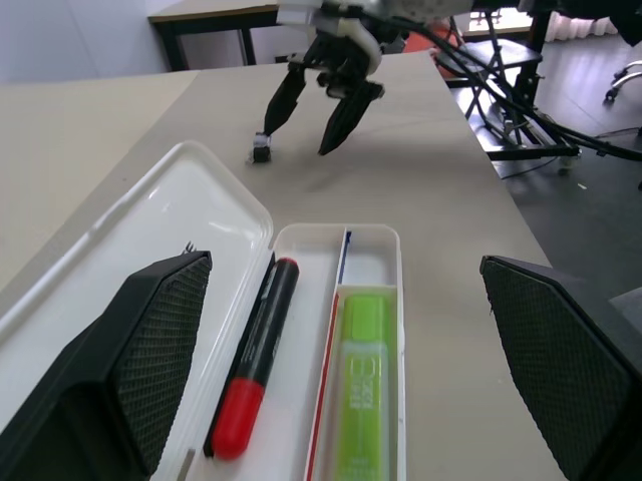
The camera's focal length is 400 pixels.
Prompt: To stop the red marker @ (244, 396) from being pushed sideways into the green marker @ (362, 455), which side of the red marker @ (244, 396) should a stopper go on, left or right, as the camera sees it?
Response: right

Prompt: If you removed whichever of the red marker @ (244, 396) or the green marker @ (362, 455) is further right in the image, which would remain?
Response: the red marker

